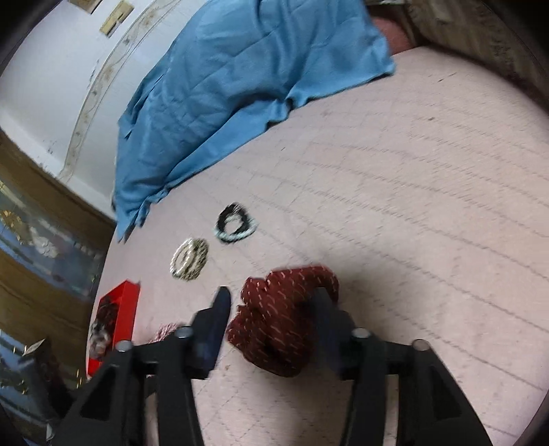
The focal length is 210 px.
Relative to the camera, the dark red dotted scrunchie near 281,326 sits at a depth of 11.7 cm.
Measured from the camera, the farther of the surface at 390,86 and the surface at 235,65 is the surface at 235,65.
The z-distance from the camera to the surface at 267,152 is 32.0 cm.
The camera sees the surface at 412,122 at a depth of 17.3 cm.
